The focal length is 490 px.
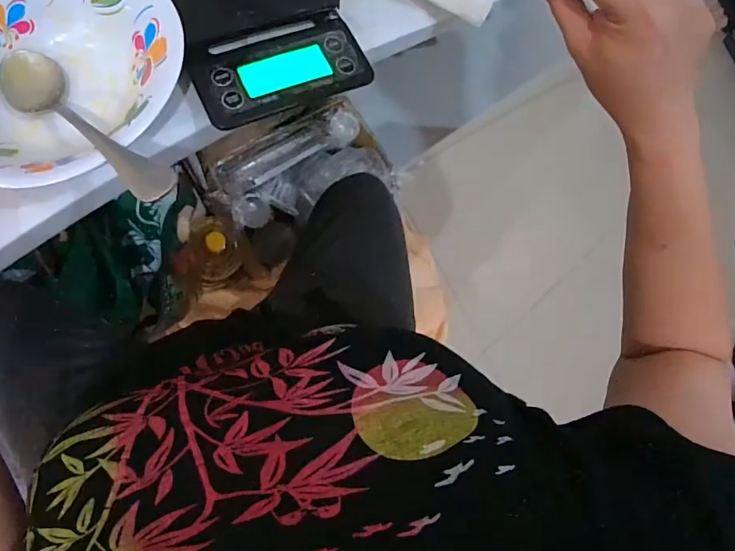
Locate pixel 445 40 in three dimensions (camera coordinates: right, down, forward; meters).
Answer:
(0.122, -0.328, 0.632)

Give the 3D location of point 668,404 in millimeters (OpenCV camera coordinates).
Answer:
(186, 74, 247)

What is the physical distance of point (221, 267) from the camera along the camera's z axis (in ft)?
2.76

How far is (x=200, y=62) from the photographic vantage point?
305 millimetres

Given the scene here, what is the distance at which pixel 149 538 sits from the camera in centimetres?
17.7

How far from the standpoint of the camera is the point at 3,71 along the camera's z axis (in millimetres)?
251

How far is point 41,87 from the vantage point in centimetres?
26.4

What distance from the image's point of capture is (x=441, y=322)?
46.94 inches

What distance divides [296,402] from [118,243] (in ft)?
2.15

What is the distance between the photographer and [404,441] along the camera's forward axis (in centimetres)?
21.7

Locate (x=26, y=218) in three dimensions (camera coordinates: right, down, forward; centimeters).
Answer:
(-21.9, -3.9, 26.0)

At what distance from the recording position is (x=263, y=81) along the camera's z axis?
1.032 feet

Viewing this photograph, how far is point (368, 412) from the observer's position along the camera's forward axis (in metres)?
0.23
